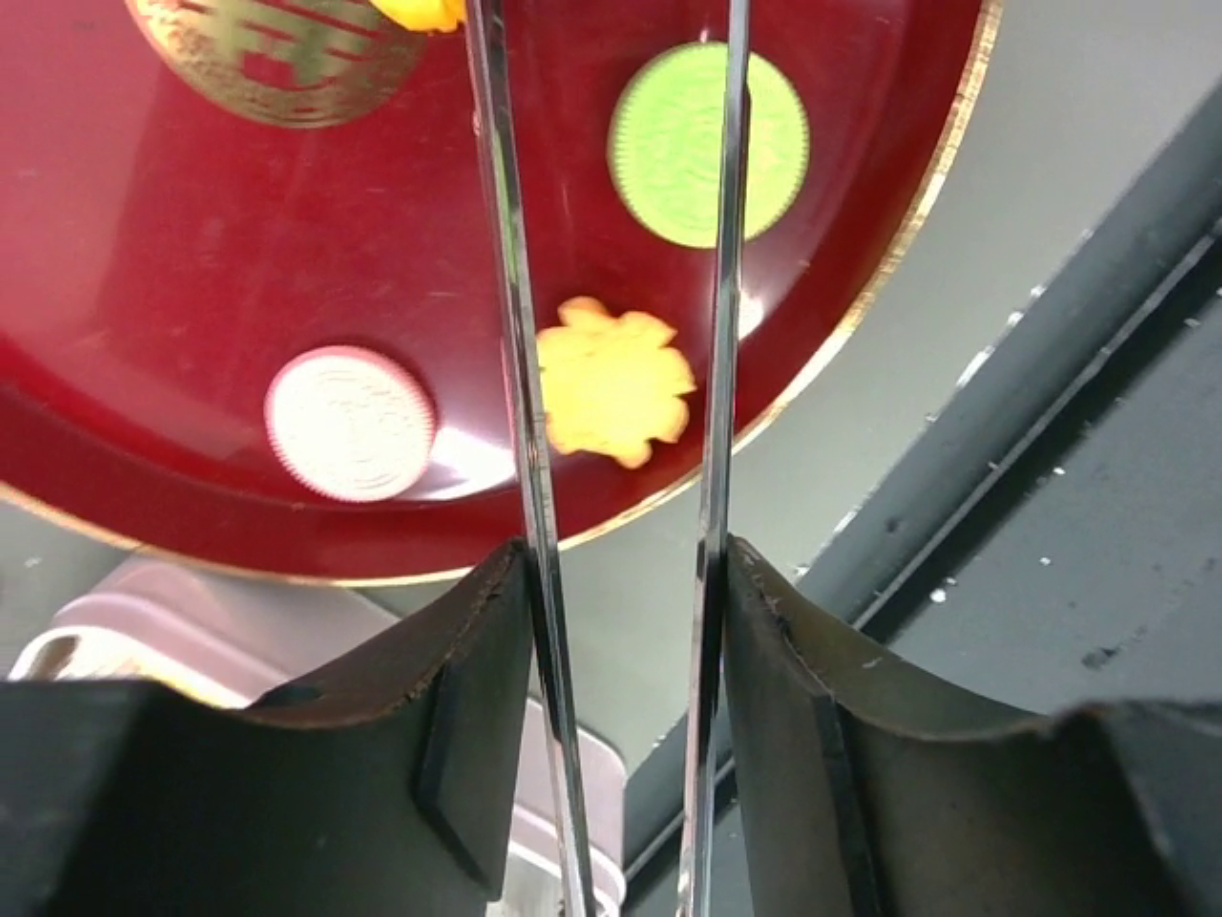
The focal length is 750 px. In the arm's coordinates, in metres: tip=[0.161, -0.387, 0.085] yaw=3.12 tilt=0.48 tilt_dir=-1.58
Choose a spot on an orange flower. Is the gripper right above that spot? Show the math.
Orange flower: pixel (611, 383)
Spot straight below the gripper: (628, 455)
Gap right in the image ~ -0.004 m
Gap up in the image ~ 0.020 m
Image right, in the arm's axes = (cos(yaw), sin(yaw)) = (cos(3.12), sin(3.12)) = (-1.000, 0.022)
Image up, in the arm's axes = (-sin(yaw), cos(yaw)) = (-0.022, -1.000)
Move = gap right * image right + gap up * image up = -0.004 * (-1.000, 0.022) + 0.020 * (-0.022, -1.000) = (0.004, -0.020) m
Goal = tip + move = (0.161, -0.387) + (0.004, -0.020) = (0.165, -0.407) m
Distance to move = sqrt(0.004**2 + (-0.020)**2) = 0.02040 m
Lined up (within 0.02 m)? 0.02040 >= 0.02, so no
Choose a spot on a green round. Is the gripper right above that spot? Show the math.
Green round: pixel (709, 146)
Spot straight below the gripper: (628, 455)
Gap right in the image ~ 0.018 m
Gap up in the image ~ 0.075 m
Image right, in the arm's axes = (cos(yaw), sin(yaw)) = (cos(3.12), sin(3.12)) = (-1.000, 0.022)
Image up, in the arm's axes = (-sin(yaw), cos(yaw)) = (-0.022, -1.000)
Move = gap right * image right + gap up * image up = 0.018 * (-1.000, 0.022) + 0.075 * (-0.022, -1.000) = (-0.020, -0.075) m
Goal = tip + move = (0.161, -0.387) + (-0.020, -0.075) = (0.141, -0.462) m
Distance to move = sqrt((-0.020)**2 + (-0.075)**2) = 0.078 m
Lined up (within 0.02 m)? 0.078 >= 0.02, so no
